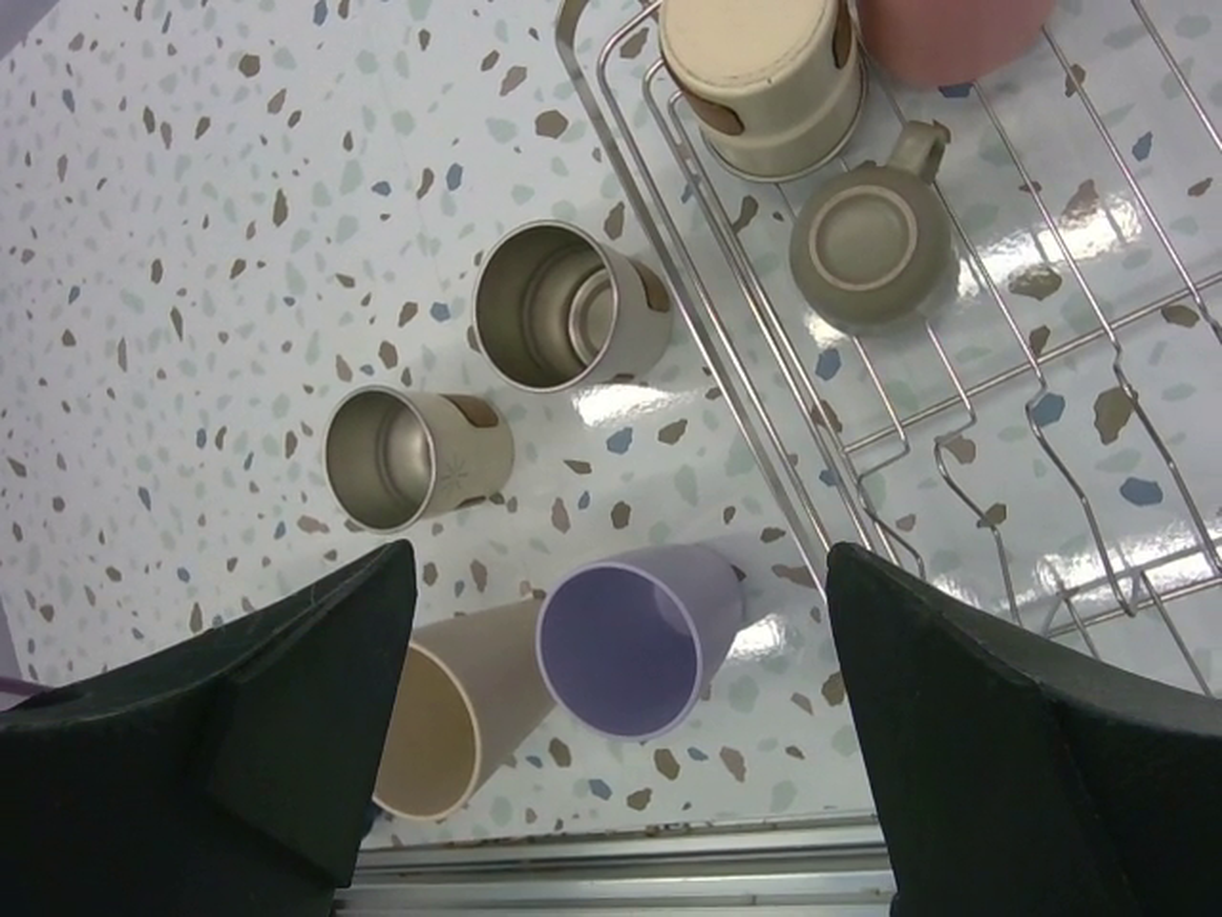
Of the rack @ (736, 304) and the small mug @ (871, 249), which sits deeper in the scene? I think the rack.
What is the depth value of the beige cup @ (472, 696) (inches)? I'd estimate 12.9 in.
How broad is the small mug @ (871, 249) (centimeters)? Around 5.9 cm, I'd say.
